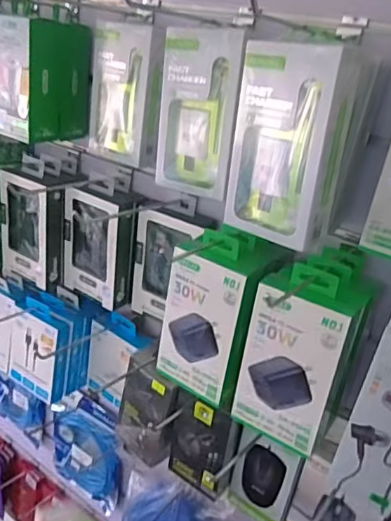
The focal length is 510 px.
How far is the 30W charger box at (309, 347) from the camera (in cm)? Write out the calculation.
Opposite edges: (321, 270), (267, 436)
Actual span ≈ 17.4 cm
Span in pixels = sqrt((321 - 267)^2 + (436 - 270)^2) = 175 px
Depth = focal length * actual span / span in pixels = 510 * 17.4 / 175 = 50.7 cm
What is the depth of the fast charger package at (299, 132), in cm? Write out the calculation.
Opposite edges: (307, 42), (258, 237)
Actual span ≈ 17.4 cm
Span in pixels = sqrt((307 - 258)^2 + (237 - 42)^2) = 201 px
Depth = focal length * actual span / span in pixels = 510 * 17.4 / 201 = 44.1 cm
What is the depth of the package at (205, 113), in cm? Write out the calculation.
Opposite edges: (208, 27), (189, 194)
Actual span ≈ 17.3 cm
Span in pixels = sqrt((208 - 189)^2 + (194 - 27)^2) = 168 px
Depth = focal length * actual span / span in pixels = 510 * 17.3 / 168 = 52.5 cm
